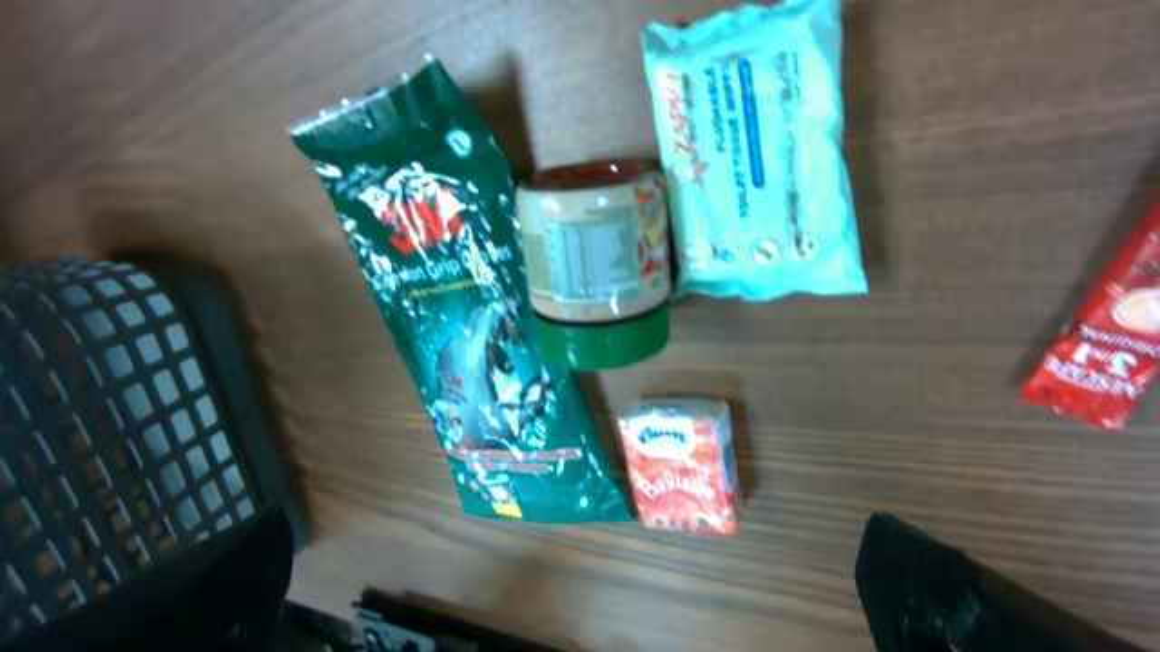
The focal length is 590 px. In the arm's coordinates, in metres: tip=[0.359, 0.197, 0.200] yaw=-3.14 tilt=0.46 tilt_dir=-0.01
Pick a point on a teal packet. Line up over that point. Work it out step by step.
Teal packet: at (744, 69)
Where the gripper would land: (774, 247)
Error right in the picture ≈ -0.020 m
Error up in the picture ≈ 0.068 m
Picture right, in the arm's axes = (cos(yaw), sin(yaw)) = (cos(-3.14), sin(-3.14)) = (-1.000, -0.002)
Picture up, in the arm's axes = (-sin(yaw), cos(yaw)) = (0.002, -1.000)
Move = error right × picture right + error up × picture up = -0.020 × (-1.000, -0.002) + 0.068 × (0.002, -1.000) = (0.020, -0.068) m
New position = tip + move = (0.359, 0.197) + (0.020, -0.068) = (0.379, 0.129) m
Distance to move = √(0.020² + (-0.068)²) = 0.071 m
Lined up to begin with (within 0.02 m)? 0.071 ≥ 0.02, so no
